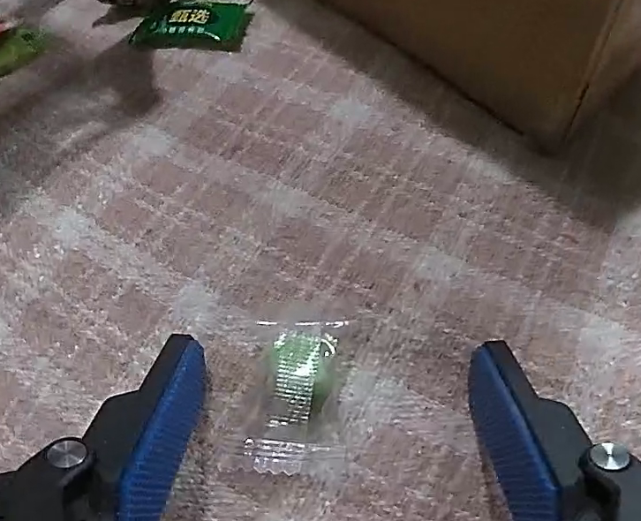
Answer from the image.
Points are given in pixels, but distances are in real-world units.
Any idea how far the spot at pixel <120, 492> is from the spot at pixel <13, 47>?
The estimated distance from the spot at pixel <13, 47> to the spot at pixel <120, 492> is 20.2 cm.

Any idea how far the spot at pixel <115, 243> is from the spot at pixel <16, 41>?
The estimated distance from the spot at pixel <16, 41> to the spot at pixel <115, 243> is 12.6 cm.

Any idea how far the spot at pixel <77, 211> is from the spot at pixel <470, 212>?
The estimated distance from the spot at pixel <470, 212> to the spot at pixel <77, 211> is 11.5 cm.

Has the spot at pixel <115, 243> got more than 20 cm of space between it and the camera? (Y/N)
N

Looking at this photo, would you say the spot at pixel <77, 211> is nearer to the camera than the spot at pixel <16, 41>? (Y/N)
Y

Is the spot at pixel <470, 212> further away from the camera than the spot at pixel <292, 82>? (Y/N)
N

